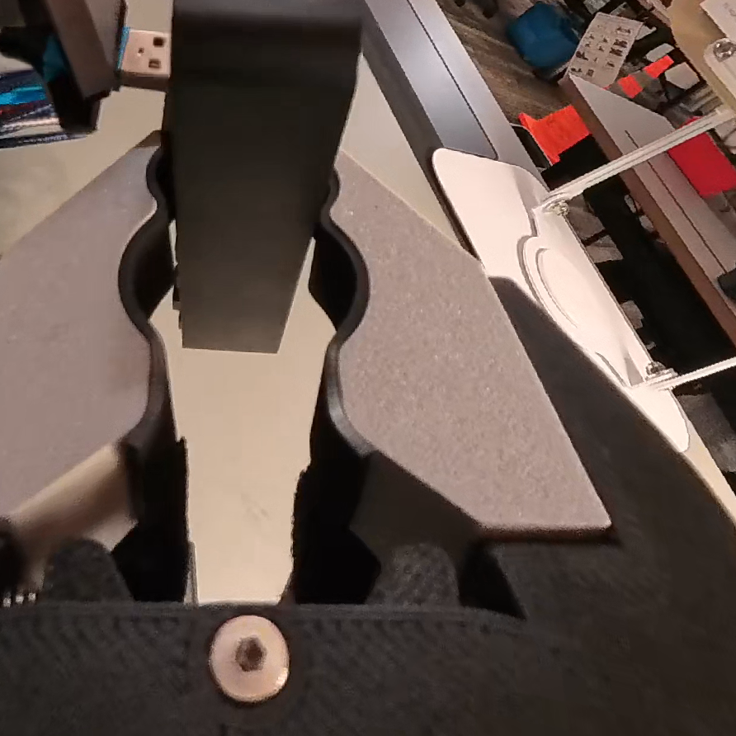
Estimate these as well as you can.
I want to know how far point (379, 482) is from the plug @ (144, 53). (Unit: centimetres)

Around 8.8cm

How far away from the viewer does the black USB hub @ (260, 96) sit? (Unit: centimetres)

Around 8.1cm

What distance separates the plug @ (144, 53) from the camera? (Unit: centimetres)

Around 10.9cm

Please tell me the depth of point (87, 30) as seen from the camera. (Unit: centimetres)

Around 9.9cm

Between point (214, 635) and point (186, 115), which is at greater depth?

Point (186, 115)

Can you tell if point (42, 210) is closer to the camera than point (700, 22)?

Yes

